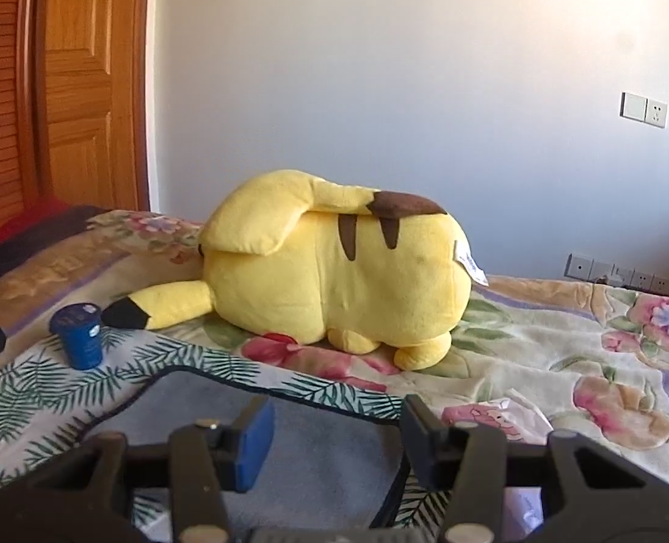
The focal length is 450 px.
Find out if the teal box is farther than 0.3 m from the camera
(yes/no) I can't see the teal box here.
Less than 0.2 m from the camera: is that where the small blue cup is? (yes/no) No
